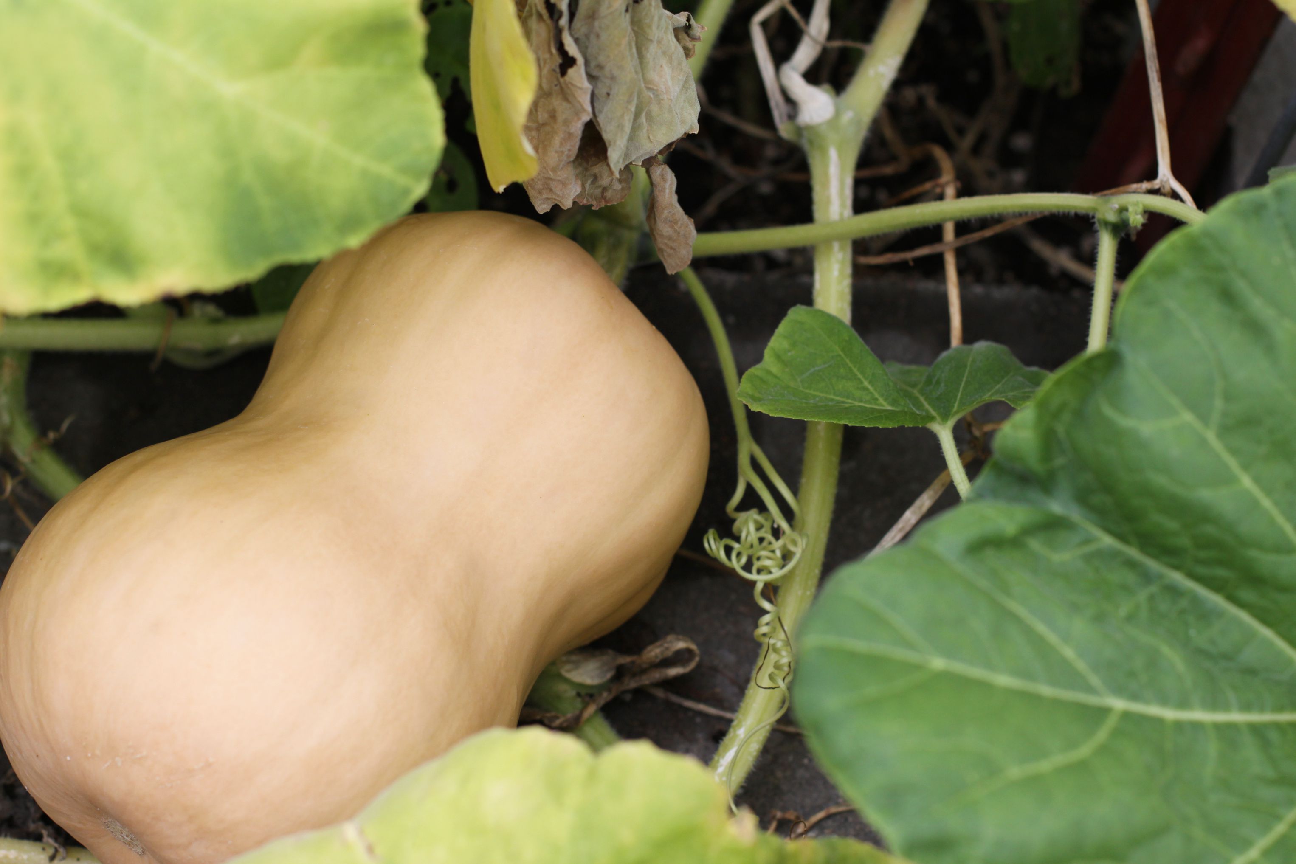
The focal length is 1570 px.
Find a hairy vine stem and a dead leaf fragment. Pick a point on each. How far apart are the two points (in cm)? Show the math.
Hairy vine stem: pixel (931, 218), depth: about 49.6 cm
Dead leaf fragment: pixel (669, 219), depth: about 45.8 cm
Gap across the image: about 8.3 cm
Depth gap = 49.6 - 45.8 = 3.8 cm
Straight-line distance = sqrt(gap across the image^2 + depth gap^2) = sqrt(8.3^2 + 3.8^2) = 9.1 cm
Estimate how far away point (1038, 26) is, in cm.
64.2
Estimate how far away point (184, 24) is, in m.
0.347
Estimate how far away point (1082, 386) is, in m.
0.366
